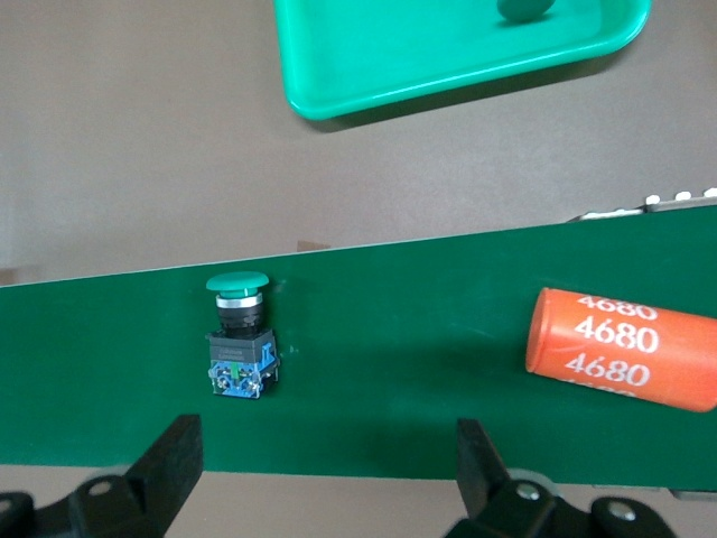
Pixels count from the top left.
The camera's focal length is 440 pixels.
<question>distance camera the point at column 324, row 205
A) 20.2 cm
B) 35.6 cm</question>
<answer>B</answer>
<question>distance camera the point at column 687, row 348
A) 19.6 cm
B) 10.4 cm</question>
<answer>A</answer>
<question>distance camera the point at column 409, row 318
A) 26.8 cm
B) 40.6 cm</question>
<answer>A</answer>
